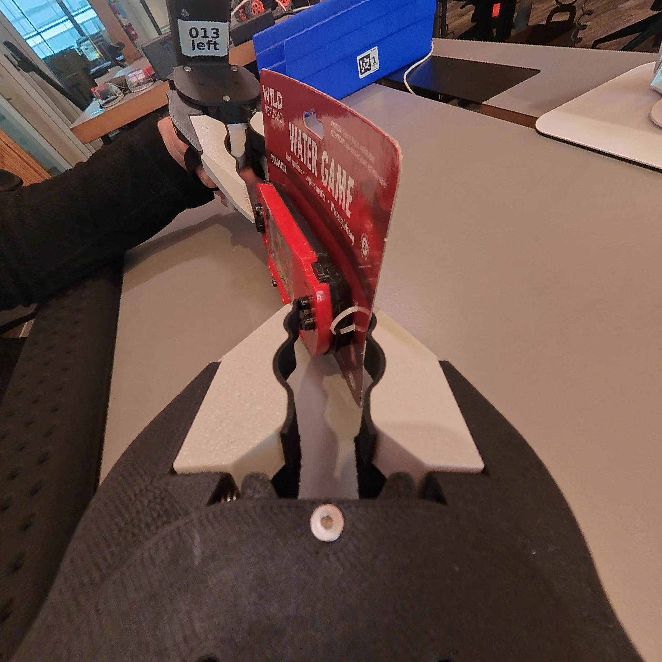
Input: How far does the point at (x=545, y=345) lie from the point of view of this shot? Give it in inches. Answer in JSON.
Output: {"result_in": 6.7}
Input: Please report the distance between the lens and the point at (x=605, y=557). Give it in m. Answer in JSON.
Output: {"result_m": 0.117}
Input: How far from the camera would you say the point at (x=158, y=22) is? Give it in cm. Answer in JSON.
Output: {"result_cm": 417.3}
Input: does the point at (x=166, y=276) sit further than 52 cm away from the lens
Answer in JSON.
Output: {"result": false}
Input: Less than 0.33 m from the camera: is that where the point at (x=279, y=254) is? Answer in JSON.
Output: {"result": true}
